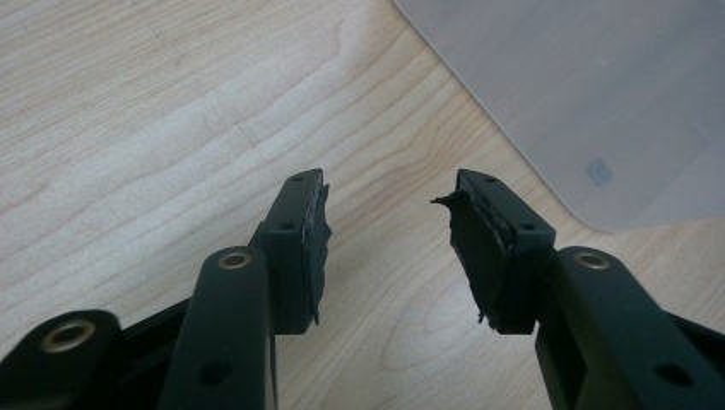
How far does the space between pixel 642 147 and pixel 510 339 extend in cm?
12.1

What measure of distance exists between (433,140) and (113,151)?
0.425 ft

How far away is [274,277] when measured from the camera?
0.262ft

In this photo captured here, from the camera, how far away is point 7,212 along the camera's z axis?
130mm

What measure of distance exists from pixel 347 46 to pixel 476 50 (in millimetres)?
64

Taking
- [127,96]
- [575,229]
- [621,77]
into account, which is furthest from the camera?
[621,77]

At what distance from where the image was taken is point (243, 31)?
0.16 meters

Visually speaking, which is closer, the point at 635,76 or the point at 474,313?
the point at 474,313

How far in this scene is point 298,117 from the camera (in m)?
0.16

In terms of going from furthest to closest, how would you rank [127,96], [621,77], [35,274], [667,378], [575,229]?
[621,77]
[575,229]
[127,96]
[35,274]
[667,378]

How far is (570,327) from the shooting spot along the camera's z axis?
0.213ft

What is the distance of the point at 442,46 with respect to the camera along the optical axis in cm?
17.8

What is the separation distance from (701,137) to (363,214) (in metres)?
0.19

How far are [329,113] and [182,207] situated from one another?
0.07m

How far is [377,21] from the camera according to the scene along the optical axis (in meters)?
0.18

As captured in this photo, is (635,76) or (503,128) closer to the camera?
(503,128)

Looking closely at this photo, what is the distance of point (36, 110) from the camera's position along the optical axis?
0.14 m

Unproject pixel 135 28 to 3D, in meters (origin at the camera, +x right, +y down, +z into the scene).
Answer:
(-0.095, -0.075, 0.155)

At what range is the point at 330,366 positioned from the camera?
0.14 m

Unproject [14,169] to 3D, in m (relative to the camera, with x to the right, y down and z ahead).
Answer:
(-0.126, -0.013, 0.134)

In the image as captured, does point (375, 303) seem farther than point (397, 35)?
No

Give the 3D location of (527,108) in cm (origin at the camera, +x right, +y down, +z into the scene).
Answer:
(8.0, -4.7, 17.9)

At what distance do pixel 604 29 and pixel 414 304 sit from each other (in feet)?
0.60
